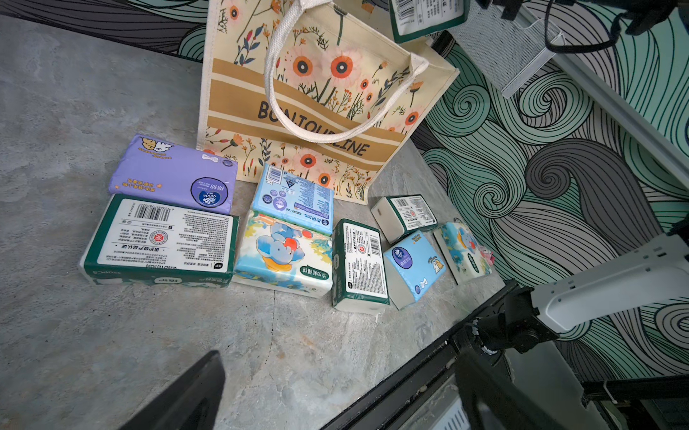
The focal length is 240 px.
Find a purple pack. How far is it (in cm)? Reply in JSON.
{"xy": [166, 172], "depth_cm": 31.9}
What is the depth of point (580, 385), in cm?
64.4
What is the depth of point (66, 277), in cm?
26.7
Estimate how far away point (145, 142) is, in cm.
32.8
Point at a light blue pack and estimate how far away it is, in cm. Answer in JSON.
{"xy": [290, 199], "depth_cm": 39.8}
